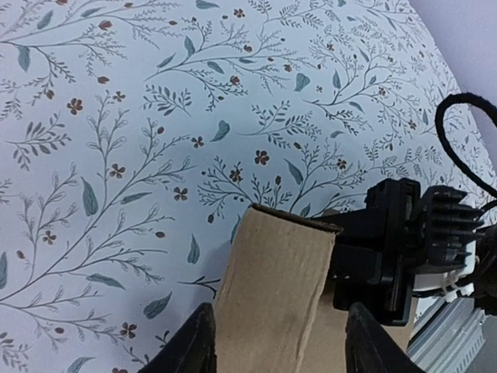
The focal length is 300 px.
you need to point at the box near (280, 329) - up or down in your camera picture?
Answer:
The gripper should go down.
